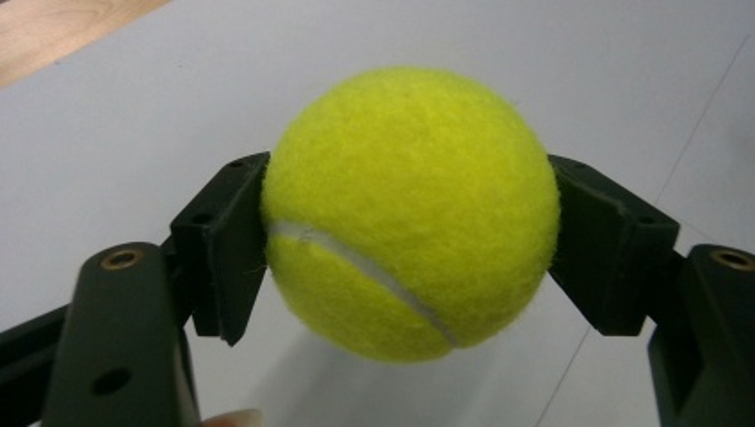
The true width of the tennis ball at 410,194 is 6.6 cm.
